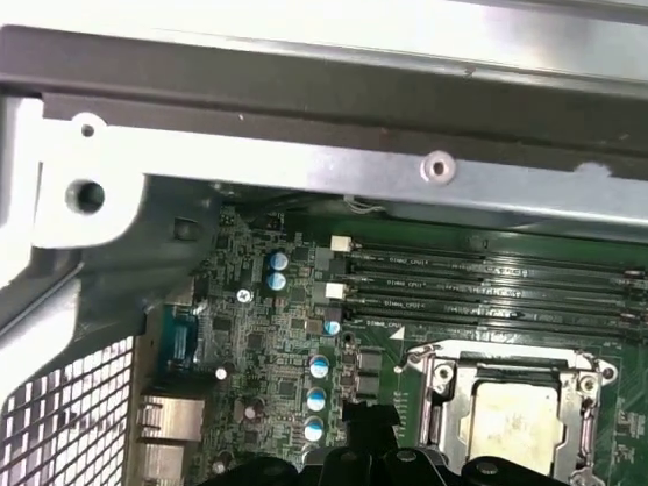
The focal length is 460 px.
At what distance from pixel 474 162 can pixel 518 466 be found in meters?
0.081

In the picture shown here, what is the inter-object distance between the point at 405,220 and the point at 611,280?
0.344ft

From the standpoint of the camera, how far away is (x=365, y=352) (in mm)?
214

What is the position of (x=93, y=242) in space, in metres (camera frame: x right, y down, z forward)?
(-0.034, 0.000, 0.069)

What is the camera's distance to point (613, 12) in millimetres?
243

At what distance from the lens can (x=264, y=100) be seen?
66mm

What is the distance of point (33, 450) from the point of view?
12.3cm

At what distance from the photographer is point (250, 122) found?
6.7 centimetres

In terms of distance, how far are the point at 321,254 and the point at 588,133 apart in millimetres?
159

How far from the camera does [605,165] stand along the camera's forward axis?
67mm

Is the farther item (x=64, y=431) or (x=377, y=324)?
(x=377, y=324)

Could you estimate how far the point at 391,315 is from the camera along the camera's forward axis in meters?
0.218

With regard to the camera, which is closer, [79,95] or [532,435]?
[79,95]

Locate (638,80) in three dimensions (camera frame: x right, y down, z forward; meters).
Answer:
(0.172, -0.089, 0.243)

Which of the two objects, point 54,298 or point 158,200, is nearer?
point 54,298

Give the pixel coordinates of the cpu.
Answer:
(518,420)

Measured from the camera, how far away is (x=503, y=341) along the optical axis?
217 mm

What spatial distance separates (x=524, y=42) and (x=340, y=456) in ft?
0.758
